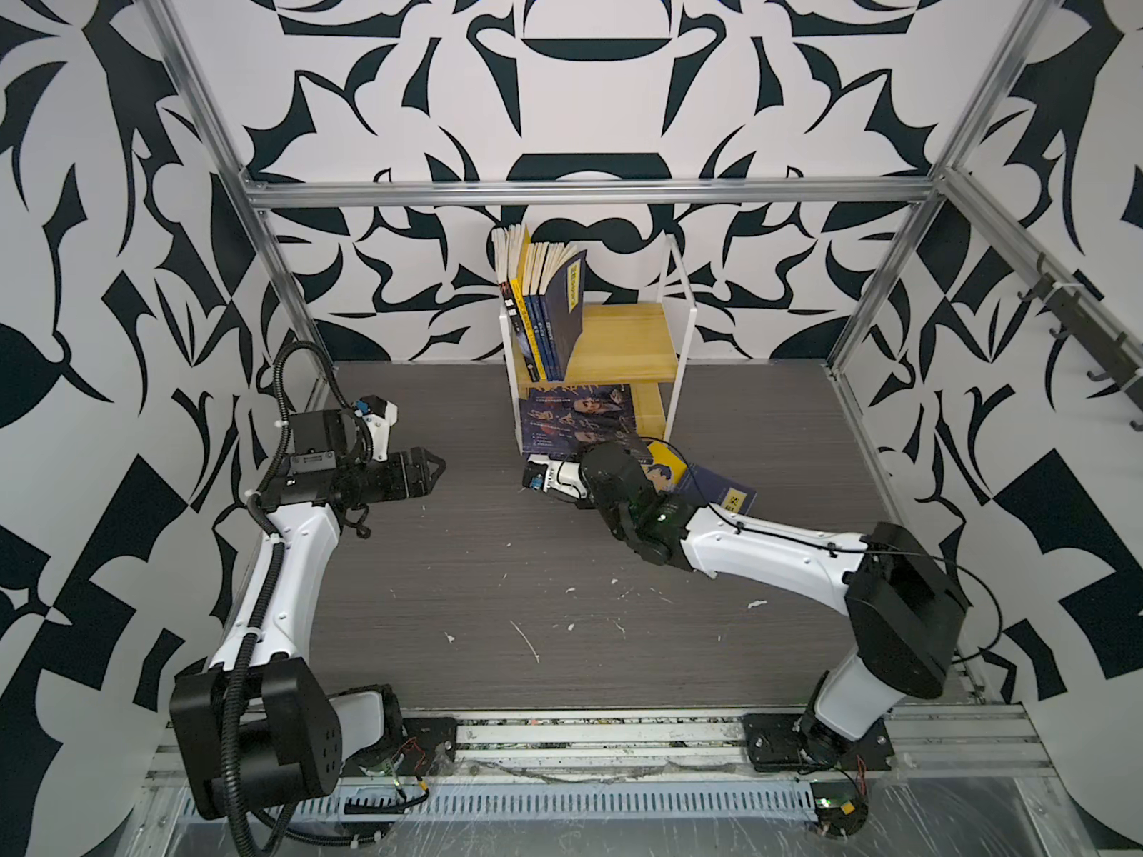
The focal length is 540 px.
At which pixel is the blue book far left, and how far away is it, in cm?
(543, 273), 82.0 cm
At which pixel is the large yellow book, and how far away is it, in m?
(518, 283), 0.785 m
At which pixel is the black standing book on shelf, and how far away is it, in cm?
(504, 263), 79.2 cm
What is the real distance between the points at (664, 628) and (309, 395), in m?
0.927
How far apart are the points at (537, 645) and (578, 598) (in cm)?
9.9
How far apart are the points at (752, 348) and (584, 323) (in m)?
0.500
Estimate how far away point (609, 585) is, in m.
0.909
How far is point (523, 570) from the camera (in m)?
0.927
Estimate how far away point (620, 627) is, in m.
0.865
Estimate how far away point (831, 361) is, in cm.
128.6
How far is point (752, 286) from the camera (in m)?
1.147
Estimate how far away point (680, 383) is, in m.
0.941
